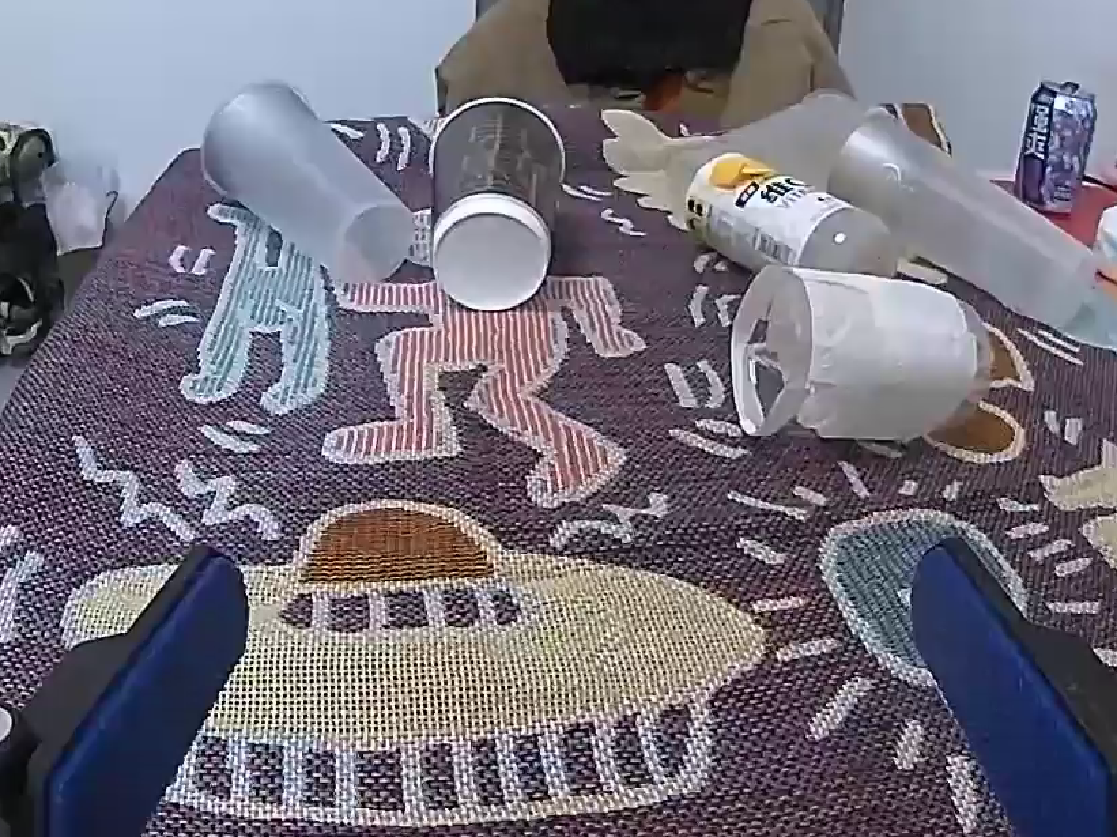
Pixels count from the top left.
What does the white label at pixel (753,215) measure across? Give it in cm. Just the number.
5.9
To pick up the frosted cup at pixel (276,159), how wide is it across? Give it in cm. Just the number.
6.7
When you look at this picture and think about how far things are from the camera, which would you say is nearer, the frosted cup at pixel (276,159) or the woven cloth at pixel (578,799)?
woven cloth
